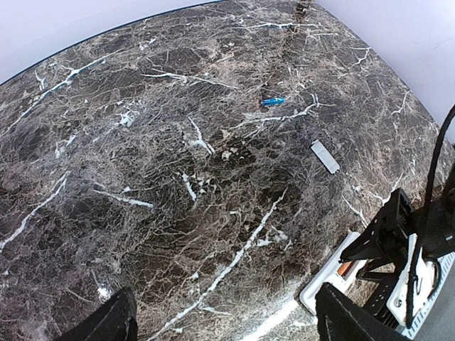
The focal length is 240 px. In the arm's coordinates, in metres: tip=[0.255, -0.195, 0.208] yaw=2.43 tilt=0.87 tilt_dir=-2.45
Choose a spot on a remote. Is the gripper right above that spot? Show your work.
Remote: pixel (330, 273)
Going straight down, the gripper lands at: (195, 285)
Gap right in the picture ≈ 0.175 m
Gap up in the picture ≈ 0.004 m
Picture right, in the arm's axes = (cos(yaw), sin(yaw)) = (cos(2.43), sin(2.43)) = (-0.757, 0.653)
Picture up, in the arm's axes = (-sin(yaw), cos(yaw)) = (-0.653, -0.757)
Move = gap right × picture right + gap up × picture up = 0.175 × (-0.757, 0.653) + 0.004 × (-0.653, -0.757) = (-0.135, 0.111) m
New position = tip + move = (0.255, -0.195) + (-0.135, 0.111) = (0.120, -0.084) m
Distance to move = √((-0.135)² + 0.111²) = 0.175 m
Lined up (within 0.02 m)? 0.175 ≥ 0.02, so no
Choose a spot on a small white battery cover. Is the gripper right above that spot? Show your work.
Small white battery cover: pixel (325, 155)
Going straight down, the gripper lands at: (195, 285)
Gap right in the picture ≈ 0.205 m
Gap up in the picture ≈ 0.189 m
Picture right, in the arm's axes = (cos(yaw), sin(yaw)) = (cos(2.43), sin(2.43)) = (-0.757, 0.653)
Picture up, in the arm's axes = (-sin(yaw), cos(yaw)) = (-0.653, -0.757)
Move = gap right × picture right + gap up × picture up = 0.205 × (-0.757, 0.653) + 0.189 × (-0.653, -0.757) = (-0.279, -0.009) m
New position = tip + move = (0.255, -0.195) + (-0.279, -0.009) = (-0.024, -0.204) m
Distance to move = √((-0.279)² + (-0.009)²) = 0.279 m
Lined up (within 0.02 m)? 0.279 ≥ 0.02, so no
